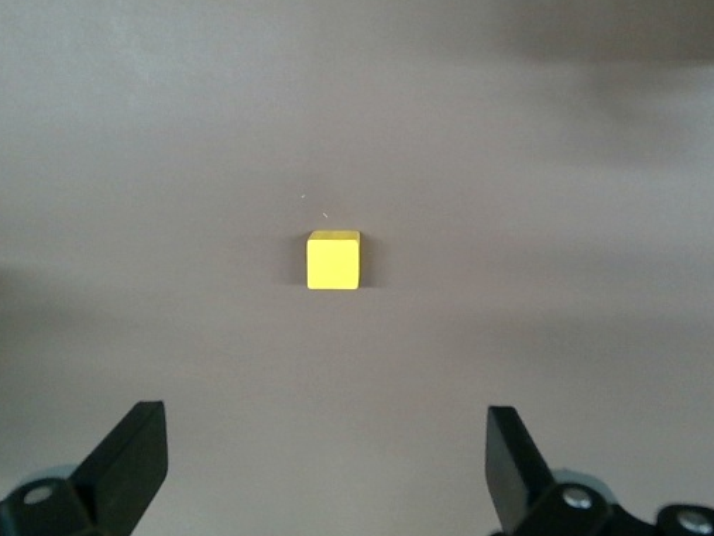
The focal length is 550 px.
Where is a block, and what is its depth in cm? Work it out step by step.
Pixel: (333, 261)
Opposite edges: (333, 230), (333, 289)
Span in pixels = 289 - 230 = 59 px
Actual span ≈ 5.9 cm
Depth = focal length * actual span / span in pixels = 550 * 5.9 / 59 = 55.0 cm
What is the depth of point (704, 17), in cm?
52.9
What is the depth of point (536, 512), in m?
0.10
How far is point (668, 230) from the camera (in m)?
0.57
